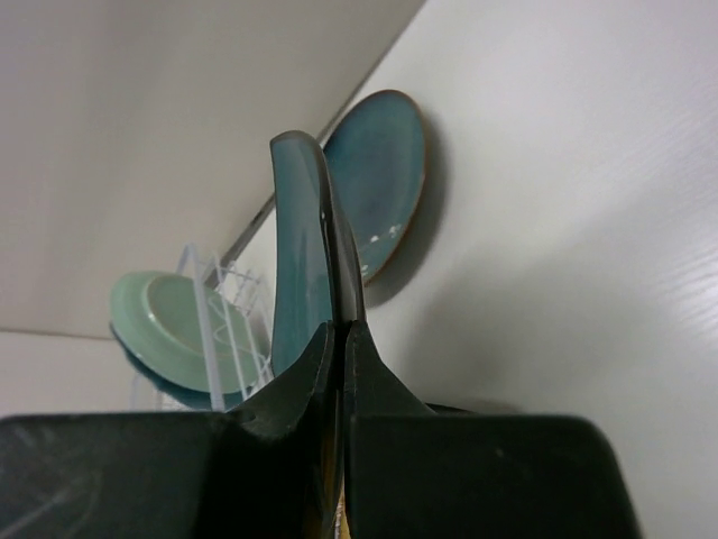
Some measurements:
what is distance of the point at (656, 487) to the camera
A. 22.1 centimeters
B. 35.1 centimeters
A.

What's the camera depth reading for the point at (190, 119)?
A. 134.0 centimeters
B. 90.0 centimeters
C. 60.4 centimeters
C.

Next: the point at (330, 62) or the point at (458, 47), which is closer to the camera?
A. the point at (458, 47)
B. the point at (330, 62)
A.

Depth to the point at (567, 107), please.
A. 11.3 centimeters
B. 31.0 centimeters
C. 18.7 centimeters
B.

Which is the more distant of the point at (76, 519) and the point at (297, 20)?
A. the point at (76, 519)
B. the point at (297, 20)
B.

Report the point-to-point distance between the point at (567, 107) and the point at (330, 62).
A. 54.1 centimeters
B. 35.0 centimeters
B.

